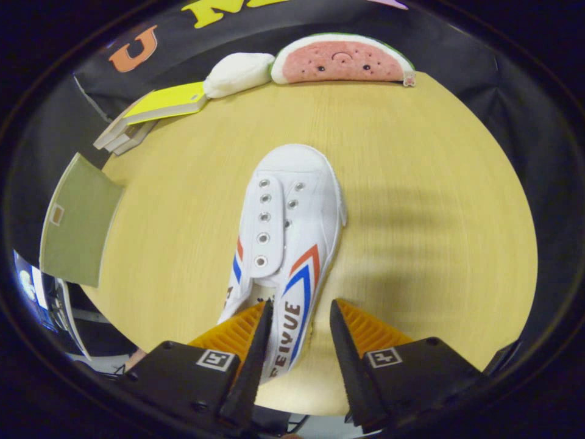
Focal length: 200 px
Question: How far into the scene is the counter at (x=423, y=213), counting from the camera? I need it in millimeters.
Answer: 156

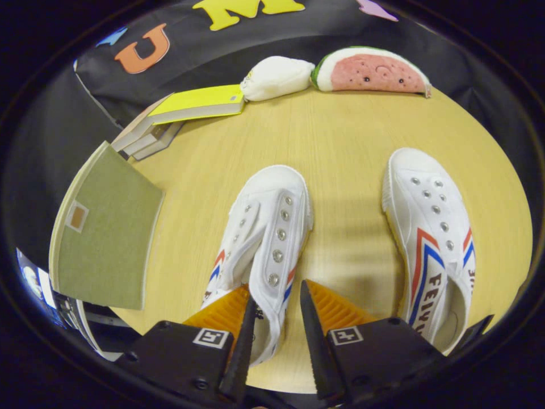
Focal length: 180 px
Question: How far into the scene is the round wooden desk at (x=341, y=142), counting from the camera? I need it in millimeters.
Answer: 246

